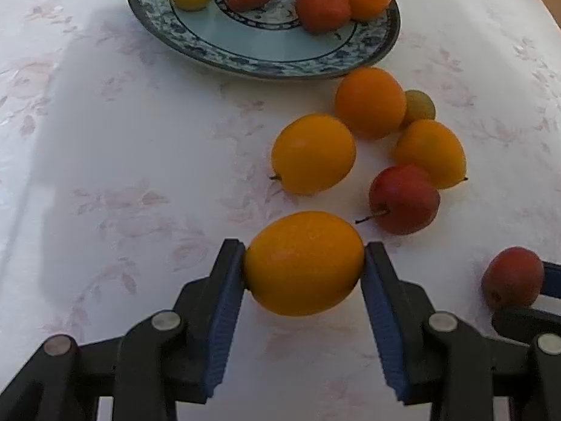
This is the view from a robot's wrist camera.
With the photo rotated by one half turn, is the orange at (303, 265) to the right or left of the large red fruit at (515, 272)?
Right.
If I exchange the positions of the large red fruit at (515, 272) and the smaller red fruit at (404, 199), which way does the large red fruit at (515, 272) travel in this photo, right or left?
Left.
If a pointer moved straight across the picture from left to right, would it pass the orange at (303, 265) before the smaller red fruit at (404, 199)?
Yes.
